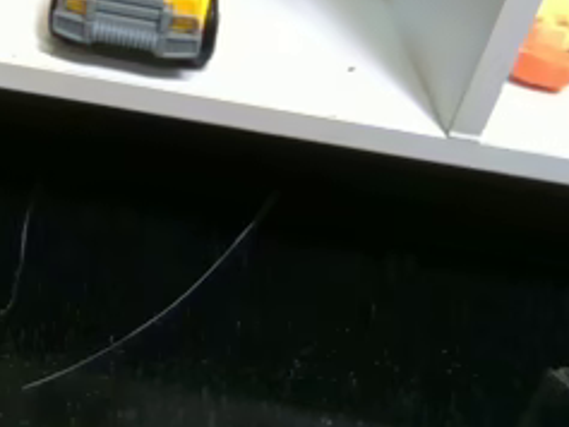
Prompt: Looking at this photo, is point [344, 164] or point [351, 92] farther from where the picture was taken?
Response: Measured from the camera, the farther of point [344, 164] and point [351, 92] is point [344, 164].

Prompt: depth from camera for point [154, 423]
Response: The image puts point [154, 423] at a depth of 28.4cm.

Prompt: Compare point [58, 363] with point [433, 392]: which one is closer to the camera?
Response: Of point [58, 363] and point [433, 392], the camera is closer to point [58, 363].

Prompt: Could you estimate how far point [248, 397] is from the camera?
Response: From the viewpoint of this photo, point [248, 397] is 30.7cm away.

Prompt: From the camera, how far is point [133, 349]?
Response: Along the camera's viewing axis, point [133, 349] is 30.9cm out.

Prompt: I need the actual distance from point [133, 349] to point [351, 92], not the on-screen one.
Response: The distance separating point [133, 349] and point [351, 92] is roughly 13.5cm.

